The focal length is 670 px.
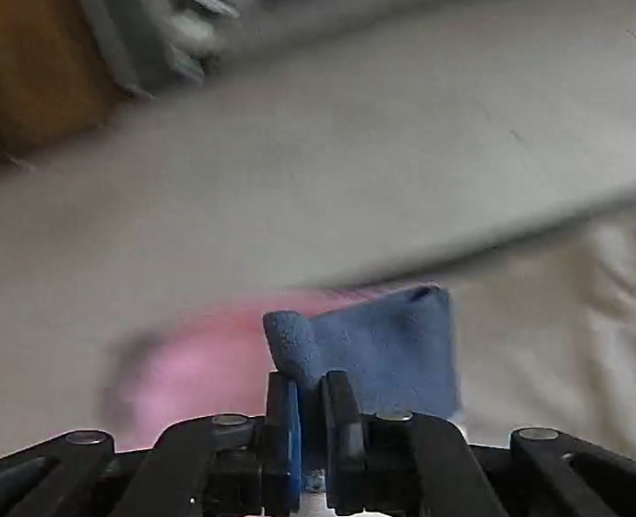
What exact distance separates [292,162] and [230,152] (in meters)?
0.221

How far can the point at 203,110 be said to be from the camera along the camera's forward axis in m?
1.980

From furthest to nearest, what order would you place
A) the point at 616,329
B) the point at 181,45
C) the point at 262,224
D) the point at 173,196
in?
1. the point at 181,45
2. the point at 173,196
3. the point at 262,224
4. the point at 616,329

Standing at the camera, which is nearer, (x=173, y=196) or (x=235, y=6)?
(x=173, y=196)

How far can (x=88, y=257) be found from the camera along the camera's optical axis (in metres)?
1.490

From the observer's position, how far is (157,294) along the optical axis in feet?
4.200

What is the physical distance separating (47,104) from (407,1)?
4.128ft

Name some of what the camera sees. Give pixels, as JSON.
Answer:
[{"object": "blue cloth", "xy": [376, 347]}]

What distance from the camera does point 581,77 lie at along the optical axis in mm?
1436

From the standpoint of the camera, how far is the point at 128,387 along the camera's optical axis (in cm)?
46.0

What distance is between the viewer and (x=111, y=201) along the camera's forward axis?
1.680 meters

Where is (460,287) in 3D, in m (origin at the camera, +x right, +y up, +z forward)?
(0.087, -0.018, 0.399)

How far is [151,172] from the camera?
1734 mm

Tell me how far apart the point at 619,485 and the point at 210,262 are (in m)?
1.249

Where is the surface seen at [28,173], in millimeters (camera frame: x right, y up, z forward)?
(-969, 278, 2069)

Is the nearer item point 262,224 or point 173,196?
point 262,224

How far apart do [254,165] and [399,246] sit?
21.96 inches

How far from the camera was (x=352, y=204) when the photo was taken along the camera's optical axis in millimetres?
1312
